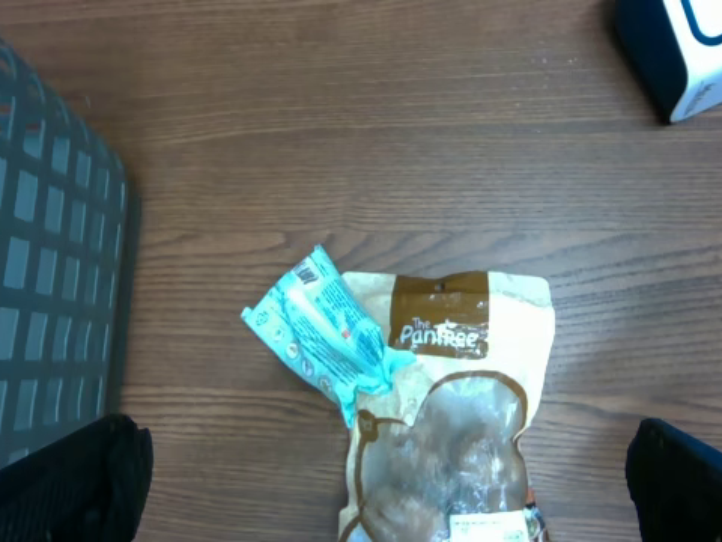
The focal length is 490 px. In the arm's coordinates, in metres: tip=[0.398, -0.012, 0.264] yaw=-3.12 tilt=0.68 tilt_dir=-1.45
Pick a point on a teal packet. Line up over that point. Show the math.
Teal packet: pixel (309, 321)
Spot straight below the gripper: (401, 399)
Offset right in the image ~ -0.063 m
Offset up in the image ~ 0.051 m
Image right, in the arm's axes = (cos(yaw), sin(yaw)) = (cos(-3.12), sin(-3.12)) = (-1.000, -0.022)
Image up, in the arm's axes = (-sin(yaw), cos(yaw)) = (0.022, -1.000)
Move = offset right * image right + offset up * image up = -0.063 * (-1.000, -0.022) + 0.051 * (0.022, -1.000) = (0.064, -0.050) m
New position = tip + move = (0.398, -0.012) + (0.064, -0.050) = (0.462, -0.062) m
Distance to move = sqrt(0.064**2 + (-0.050)**2) = 0.081 m
Lined up before the move (within 0.02 m)? 0.081 >= 0.02, so no
